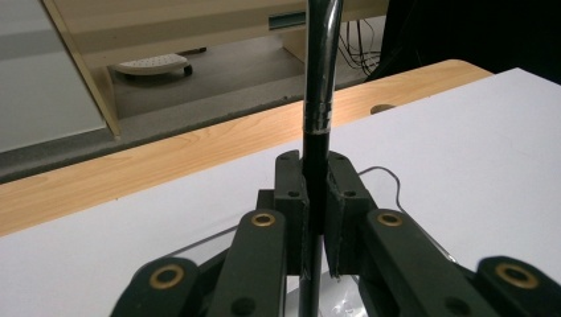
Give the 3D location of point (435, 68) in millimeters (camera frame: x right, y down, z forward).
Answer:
(274, -160, 505)

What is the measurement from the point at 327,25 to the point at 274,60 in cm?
191.3

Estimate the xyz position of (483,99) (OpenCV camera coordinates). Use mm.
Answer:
(276, -80, 389)

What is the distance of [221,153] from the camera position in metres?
0.34

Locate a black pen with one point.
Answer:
(318, 124)

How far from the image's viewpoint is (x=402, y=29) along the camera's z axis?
124.6 centimetres

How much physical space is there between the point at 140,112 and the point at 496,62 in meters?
1.57

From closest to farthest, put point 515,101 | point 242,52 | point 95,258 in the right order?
point 95,258
point 515,101
point 242,52

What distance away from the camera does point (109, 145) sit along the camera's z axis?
126.8cm

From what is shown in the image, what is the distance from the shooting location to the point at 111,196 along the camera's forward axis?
292 mm

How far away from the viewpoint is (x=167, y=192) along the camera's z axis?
270mm

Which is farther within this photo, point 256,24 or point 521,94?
point 256,24

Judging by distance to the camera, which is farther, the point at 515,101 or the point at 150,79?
the point at 150,79

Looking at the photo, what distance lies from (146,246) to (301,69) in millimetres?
1698

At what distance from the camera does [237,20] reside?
1.26 meters

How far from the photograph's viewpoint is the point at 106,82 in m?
1.46

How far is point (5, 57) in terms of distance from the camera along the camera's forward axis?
0.94m

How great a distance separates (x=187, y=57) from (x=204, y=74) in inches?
11.13
